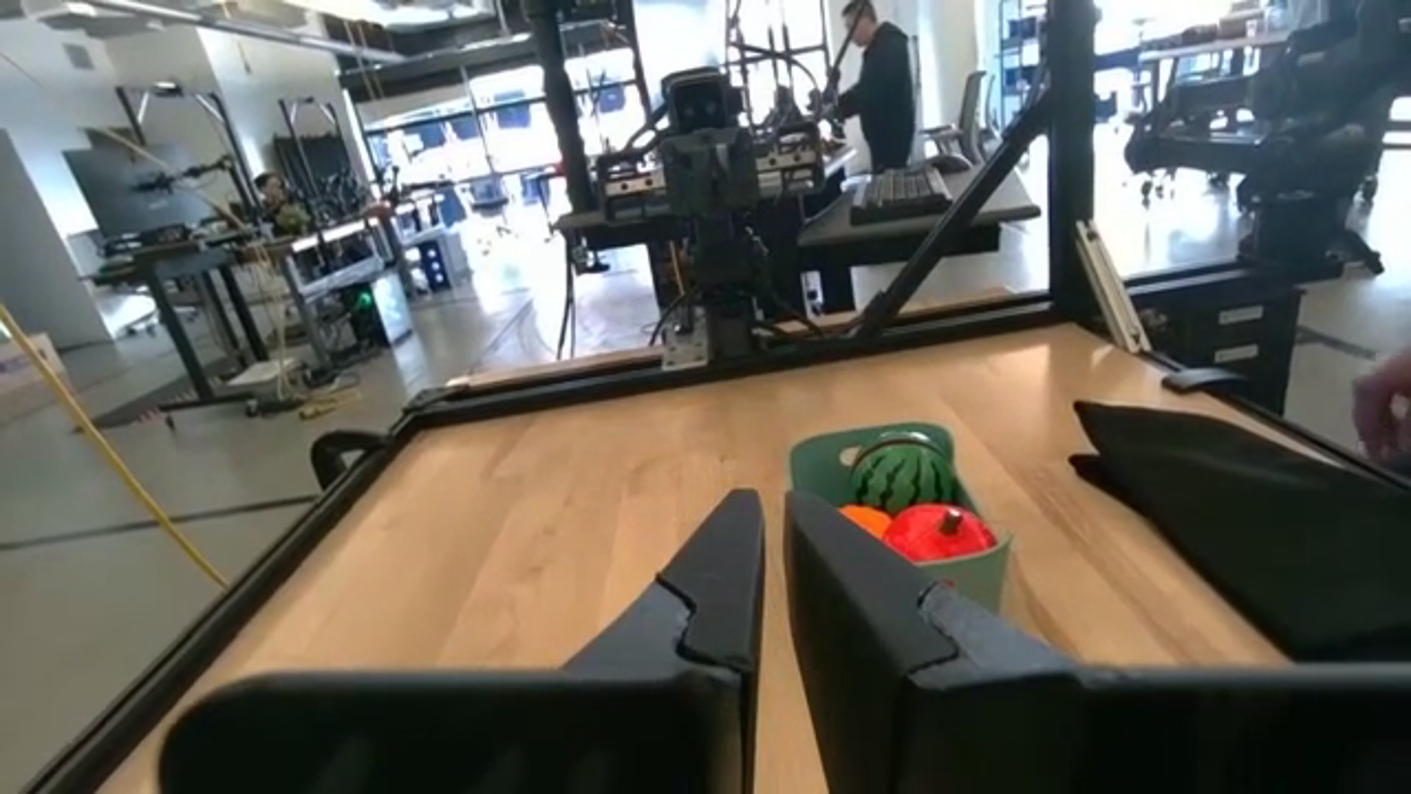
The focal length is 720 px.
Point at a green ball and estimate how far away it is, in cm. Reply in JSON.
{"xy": [905, 470], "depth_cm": 41.4}
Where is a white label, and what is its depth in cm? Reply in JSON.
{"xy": [1237, 316], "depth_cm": 73.8}
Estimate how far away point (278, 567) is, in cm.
52.0
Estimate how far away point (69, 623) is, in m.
1.989
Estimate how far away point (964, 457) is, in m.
0.516
